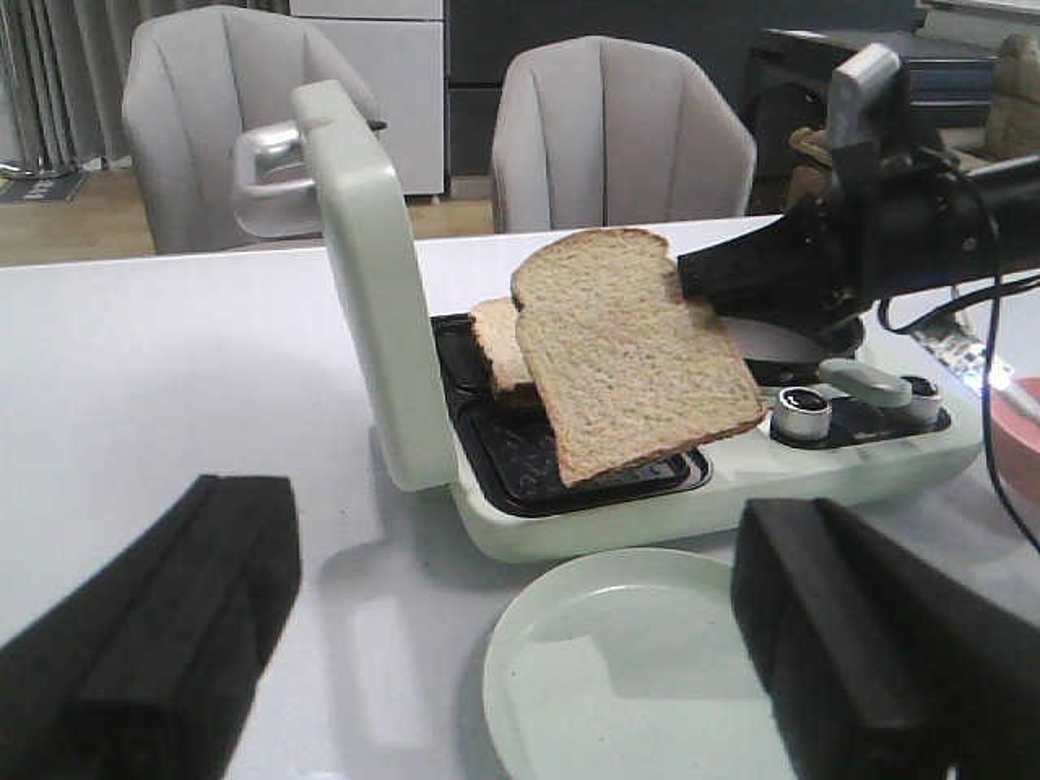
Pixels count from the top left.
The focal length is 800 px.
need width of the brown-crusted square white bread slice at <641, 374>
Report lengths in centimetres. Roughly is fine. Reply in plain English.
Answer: The estimated width of the brown-crusted square white bread slice at <641, 374> is 10 cm.
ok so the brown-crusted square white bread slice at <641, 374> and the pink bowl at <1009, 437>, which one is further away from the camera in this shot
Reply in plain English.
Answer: Between the brown-crusted square white bread slice at <641, 374> and the pink bowl at <1009, 437>, the one lying at greater depth is the pink bowl.
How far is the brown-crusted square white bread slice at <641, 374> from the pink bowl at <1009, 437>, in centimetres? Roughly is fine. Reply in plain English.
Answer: The distance separating the brown-crusted square white bread slice at <641, 374> and the pink bowl at <1009, 437> is roughly 28 cm.
